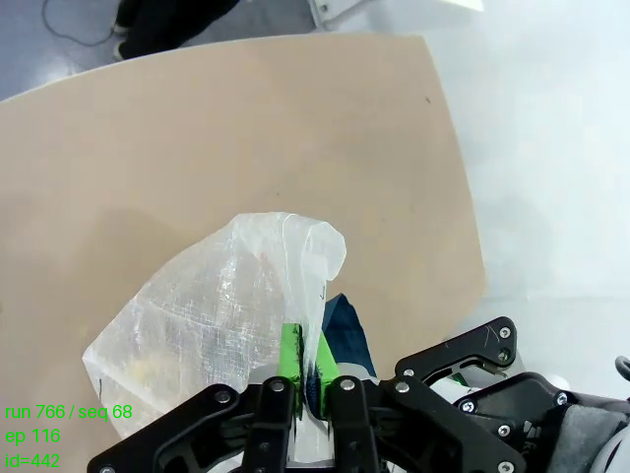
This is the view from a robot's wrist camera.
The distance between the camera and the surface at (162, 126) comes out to 35 cm.
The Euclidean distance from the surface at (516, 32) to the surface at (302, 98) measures 90 cm.
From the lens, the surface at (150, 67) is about 33 cm away.
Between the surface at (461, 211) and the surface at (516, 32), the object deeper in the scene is the surface at (516, 32).
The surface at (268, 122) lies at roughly 42 cm from the camera.
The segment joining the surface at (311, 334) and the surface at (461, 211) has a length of 63 cm.
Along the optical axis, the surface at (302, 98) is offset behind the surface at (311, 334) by 32 cm.
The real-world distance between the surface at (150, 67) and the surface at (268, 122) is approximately 16 cm.
